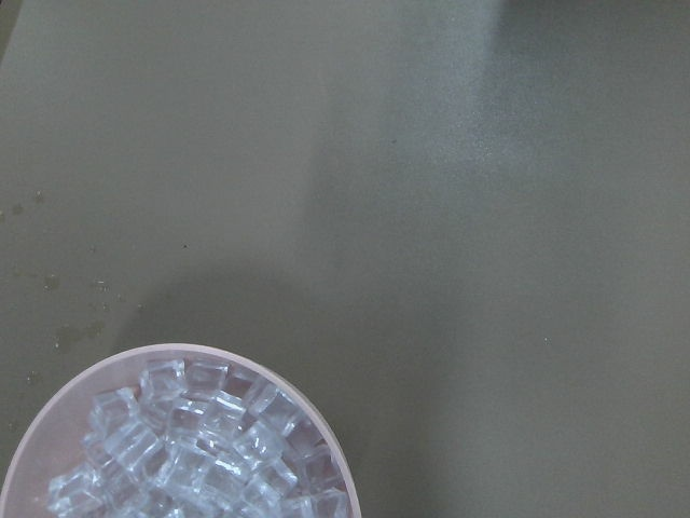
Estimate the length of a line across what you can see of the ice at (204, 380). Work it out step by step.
Physical span ≈ 2.4 cm
Opposite edges: (186, 378), (224, 383)
Span in the image = √((224 - 186)² + (383 - 378)²) = 38 px
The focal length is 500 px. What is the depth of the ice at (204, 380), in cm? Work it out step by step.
Depth = focal length × physical span / span in the image = 500 × 2.4 / 38 = 31.6 cm
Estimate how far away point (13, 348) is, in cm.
38.7
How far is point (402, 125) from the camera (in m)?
0.36
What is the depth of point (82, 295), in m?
0.38
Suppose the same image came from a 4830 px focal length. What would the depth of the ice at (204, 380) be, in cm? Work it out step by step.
Depth = focal length × physical span / span in the image = 4830 × 2.4 / 38 = 305.1 cm
